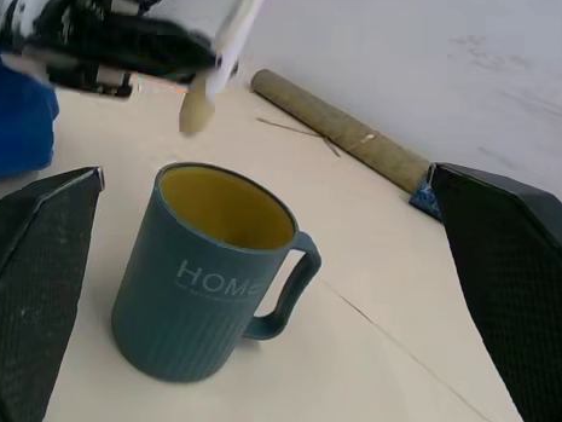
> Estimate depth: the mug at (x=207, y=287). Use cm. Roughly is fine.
22
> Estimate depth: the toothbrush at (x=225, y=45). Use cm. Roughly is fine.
24
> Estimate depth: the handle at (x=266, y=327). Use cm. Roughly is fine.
26
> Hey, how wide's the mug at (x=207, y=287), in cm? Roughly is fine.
9
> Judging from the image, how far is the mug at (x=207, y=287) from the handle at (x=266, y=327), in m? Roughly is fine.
0.06
